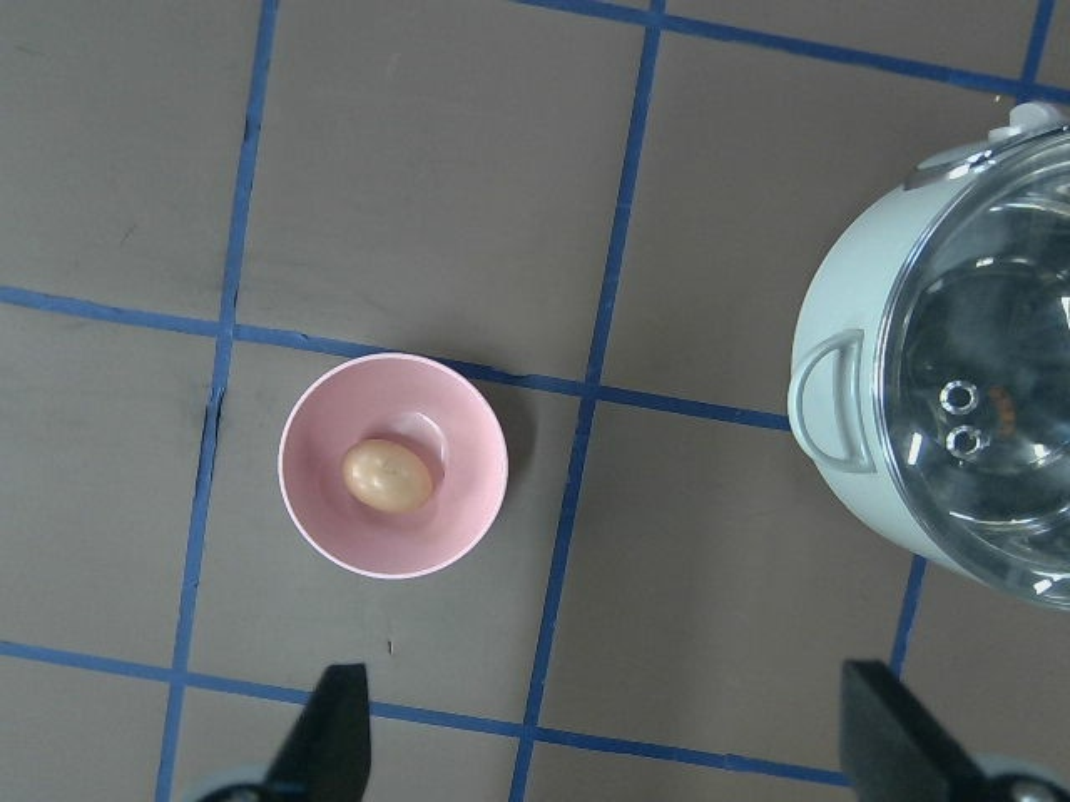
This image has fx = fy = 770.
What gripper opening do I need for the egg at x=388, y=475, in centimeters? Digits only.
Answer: 4.2
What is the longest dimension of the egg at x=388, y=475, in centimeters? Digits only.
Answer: 5.8
